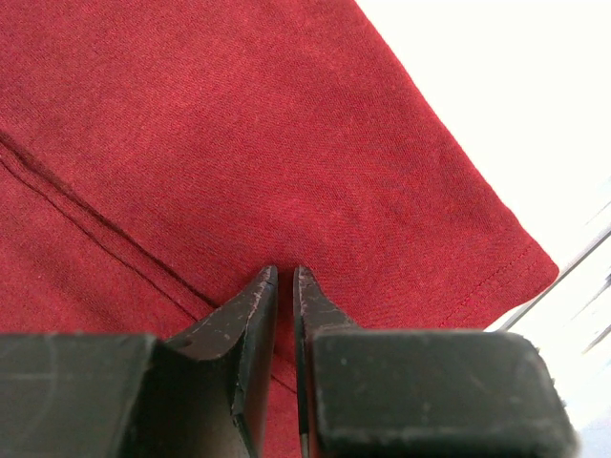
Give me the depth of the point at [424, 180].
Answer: 153 millimeters.
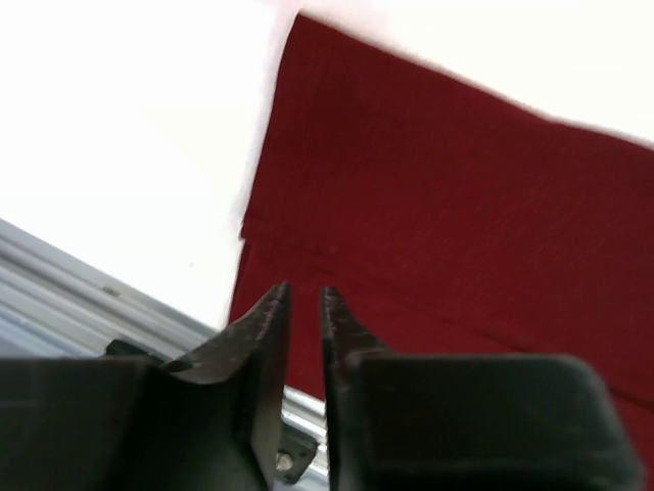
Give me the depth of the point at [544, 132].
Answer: 181 millimeters.
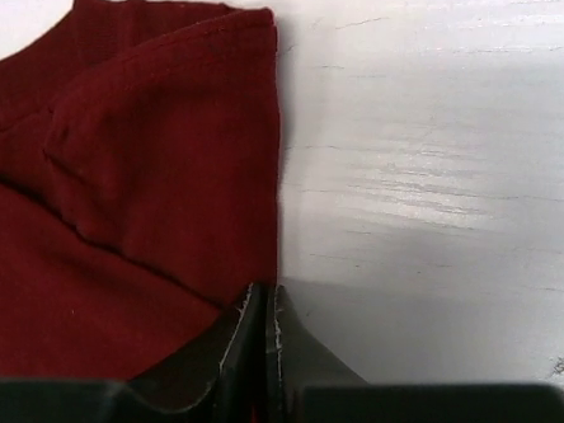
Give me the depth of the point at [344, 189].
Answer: 141 millimeters.
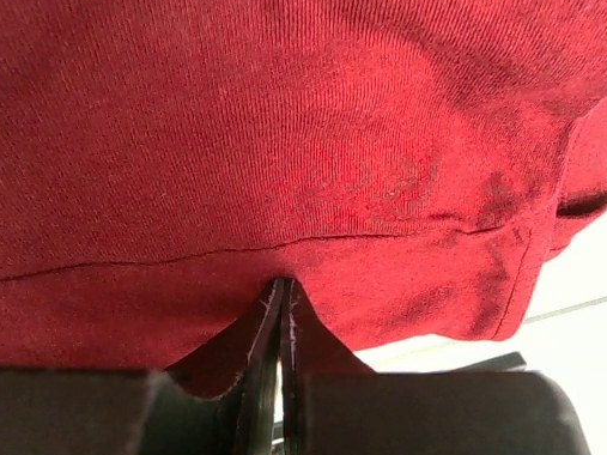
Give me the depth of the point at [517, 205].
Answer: 144 millimeters.
